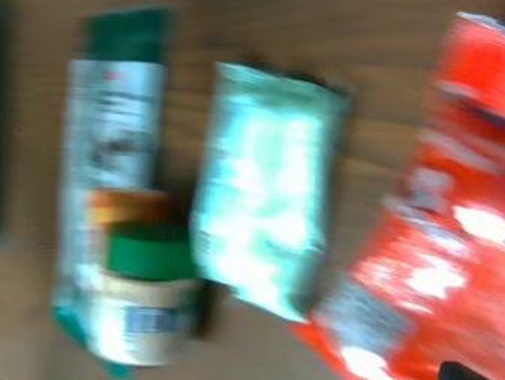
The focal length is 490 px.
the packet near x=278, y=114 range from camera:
9.8 inches.
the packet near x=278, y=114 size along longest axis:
4.9 inches.
